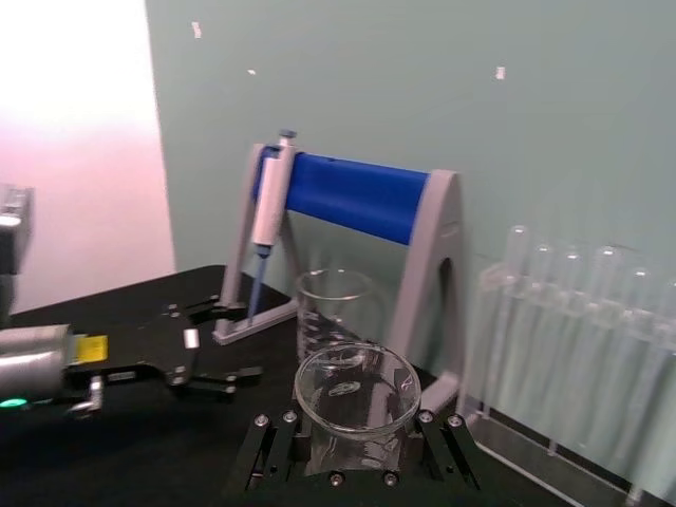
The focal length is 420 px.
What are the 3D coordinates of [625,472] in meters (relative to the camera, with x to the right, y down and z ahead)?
(0.275, 0.208, 0.391)

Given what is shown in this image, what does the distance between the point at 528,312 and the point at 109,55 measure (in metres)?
0.955

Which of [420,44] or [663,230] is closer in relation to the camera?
[663,230]

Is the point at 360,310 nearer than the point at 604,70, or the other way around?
the point at 604,70

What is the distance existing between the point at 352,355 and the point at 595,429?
36.9cm

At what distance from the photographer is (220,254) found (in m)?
0.911

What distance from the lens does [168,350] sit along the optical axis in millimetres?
349

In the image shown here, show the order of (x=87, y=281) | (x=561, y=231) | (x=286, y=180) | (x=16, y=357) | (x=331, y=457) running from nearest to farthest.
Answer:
1. (x=331, y=457)
2. (x=16, y=357)
3. (x=561, y=231)
4. (x=286, y=180)
5. (x=87, y=281)

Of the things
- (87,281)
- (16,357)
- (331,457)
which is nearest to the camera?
(331,457)

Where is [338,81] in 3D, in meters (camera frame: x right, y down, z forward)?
(0.004, -0.227, 0.548)

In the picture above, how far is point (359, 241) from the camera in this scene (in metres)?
0.595

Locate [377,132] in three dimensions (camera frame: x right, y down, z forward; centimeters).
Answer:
(5.3, -15.2, 51.9)

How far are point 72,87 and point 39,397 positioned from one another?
2.567 feet

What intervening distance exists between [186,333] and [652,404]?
1.365ft

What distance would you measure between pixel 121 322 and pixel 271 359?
0.262 metres

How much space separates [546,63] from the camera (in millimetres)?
364

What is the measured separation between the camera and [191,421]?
1.464 ft

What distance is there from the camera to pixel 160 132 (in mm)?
997

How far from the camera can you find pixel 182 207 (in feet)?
3.307

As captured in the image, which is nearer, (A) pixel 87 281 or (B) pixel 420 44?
(B) pixel 420 44

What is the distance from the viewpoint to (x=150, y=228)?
41.44 inches

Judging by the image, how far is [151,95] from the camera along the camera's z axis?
37.80 inches

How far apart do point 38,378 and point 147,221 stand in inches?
31.28
